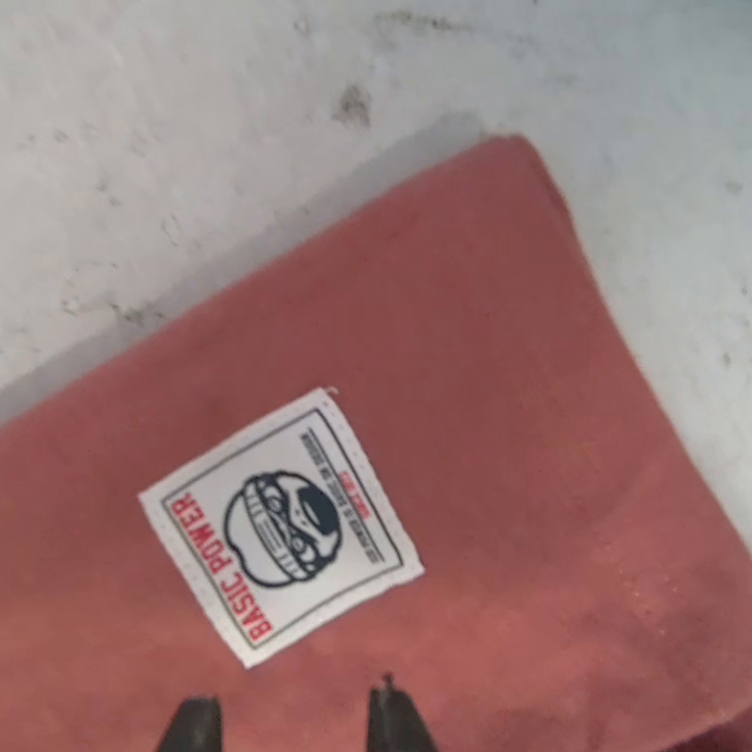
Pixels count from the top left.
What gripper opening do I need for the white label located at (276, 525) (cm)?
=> 4.4
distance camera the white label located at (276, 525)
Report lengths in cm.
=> 14.0
